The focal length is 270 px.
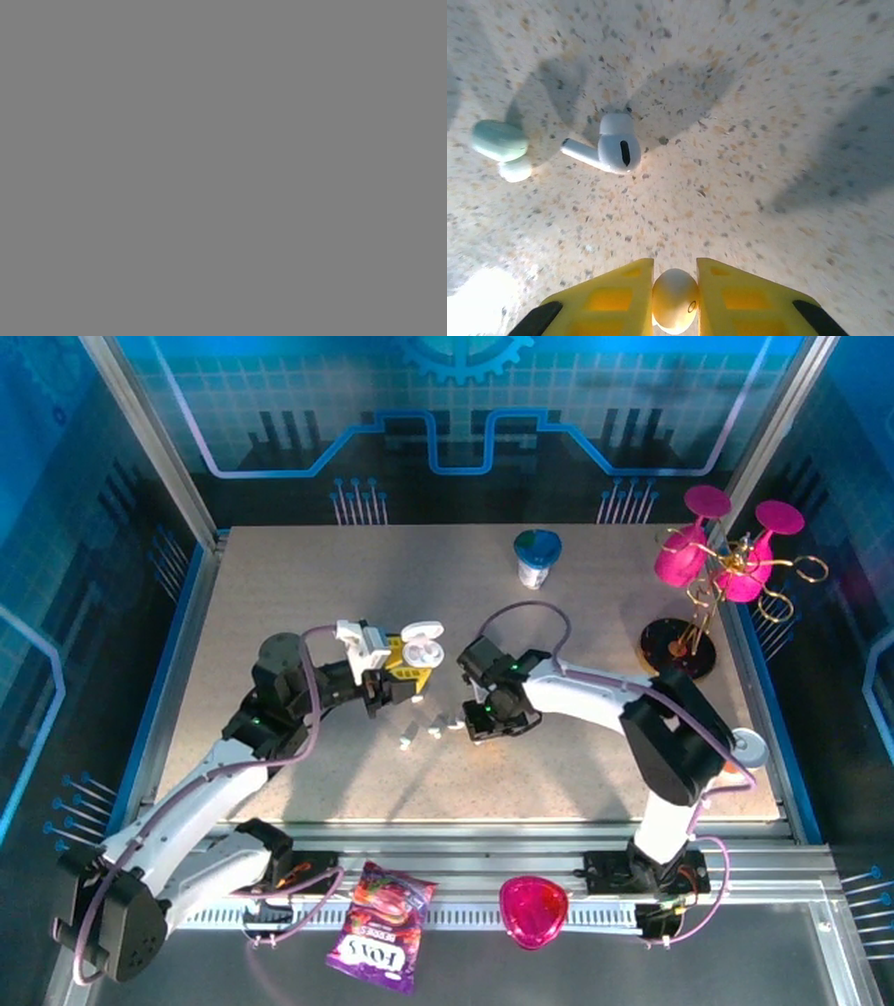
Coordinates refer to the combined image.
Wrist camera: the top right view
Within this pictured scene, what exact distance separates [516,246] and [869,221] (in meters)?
0.154

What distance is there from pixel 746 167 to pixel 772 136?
14 millimetres

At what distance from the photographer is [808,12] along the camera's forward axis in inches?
3.20

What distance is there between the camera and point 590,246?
4.93 inches

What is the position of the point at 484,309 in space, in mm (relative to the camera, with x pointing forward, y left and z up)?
(156, 107, -79)

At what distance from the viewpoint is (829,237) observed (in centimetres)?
9.9

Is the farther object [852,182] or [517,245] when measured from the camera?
[517,245]

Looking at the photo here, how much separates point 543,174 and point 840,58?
119 mm

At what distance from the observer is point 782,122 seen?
0.092m

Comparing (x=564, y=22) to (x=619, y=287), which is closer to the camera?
(x=619, y=287)

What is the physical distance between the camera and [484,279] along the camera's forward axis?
148 mm

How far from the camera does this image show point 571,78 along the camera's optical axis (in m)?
0.104

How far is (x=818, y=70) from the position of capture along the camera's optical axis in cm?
8.5

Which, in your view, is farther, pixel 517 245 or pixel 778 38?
pixel 517 245

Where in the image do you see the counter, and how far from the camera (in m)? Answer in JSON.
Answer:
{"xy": [782, 105], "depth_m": 0.090}

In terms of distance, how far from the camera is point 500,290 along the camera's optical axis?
0.148 meters

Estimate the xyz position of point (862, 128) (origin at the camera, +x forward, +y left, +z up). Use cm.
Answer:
(8.7, -6.1, 1.4)

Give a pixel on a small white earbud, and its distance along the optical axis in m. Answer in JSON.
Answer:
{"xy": [674, 302], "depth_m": 0.079}

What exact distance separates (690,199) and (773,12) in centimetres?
6.9
